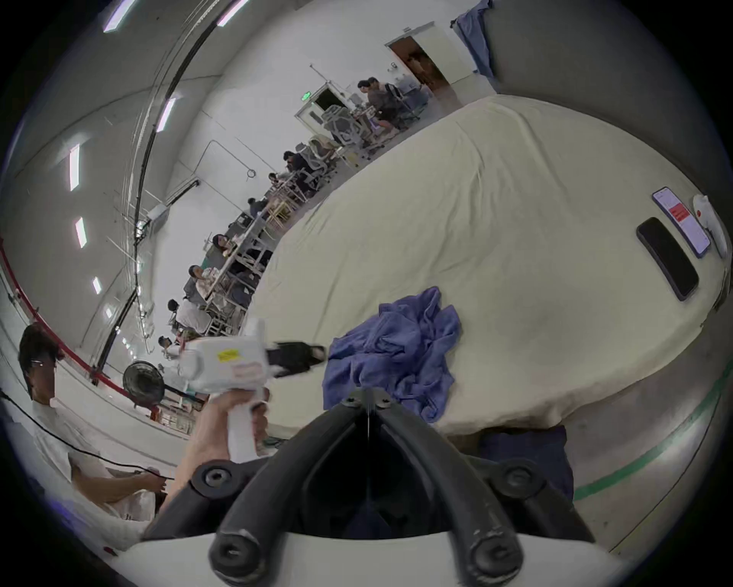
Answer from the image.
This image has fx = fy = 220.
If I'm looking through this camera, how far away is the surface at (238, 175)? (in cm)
Maybe 655.8 cm.
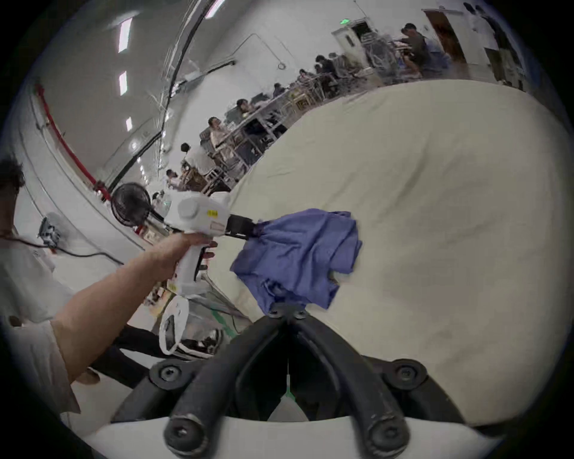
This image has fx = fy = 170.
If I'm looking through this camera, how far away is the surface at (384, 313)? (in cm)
Maybe 19.2 cm.
